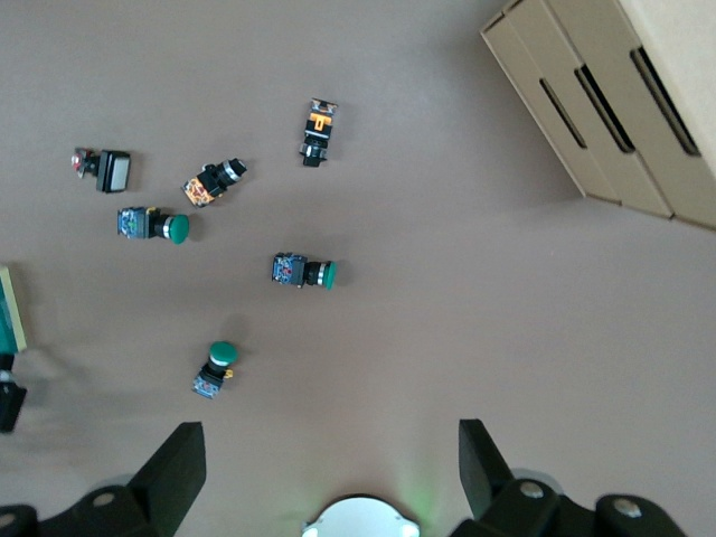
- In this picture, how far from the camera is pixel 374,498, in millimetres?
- Roughly 692mm
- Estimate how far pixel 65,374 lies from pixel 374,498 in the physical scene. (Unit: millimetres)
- Roughly 507mm
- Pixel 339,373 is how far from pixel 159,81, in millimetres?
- Roughly 443mm
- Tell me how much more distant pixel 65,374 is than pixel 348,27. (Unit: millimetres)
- Roughly 137mm
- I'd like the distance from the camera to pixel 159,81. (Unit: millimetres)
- Roughly 509mm
